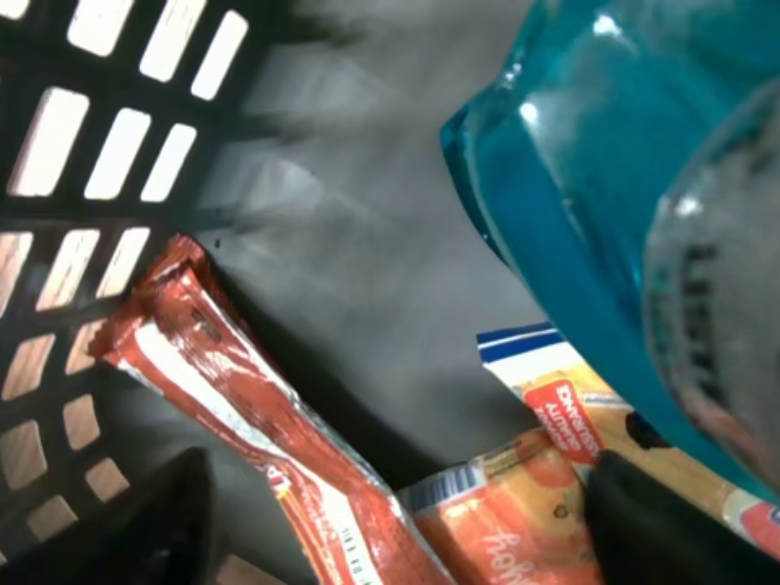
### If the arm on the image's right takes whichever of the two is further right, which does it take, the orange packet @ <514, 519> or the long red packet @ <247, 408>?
the orange packet

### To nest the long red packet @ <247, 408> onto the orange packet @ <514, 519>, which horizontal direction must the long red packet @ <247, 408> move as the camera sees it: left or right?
right

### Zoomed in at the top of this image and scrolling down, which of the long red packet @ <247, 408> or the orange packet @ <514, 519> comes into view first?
the long red packet

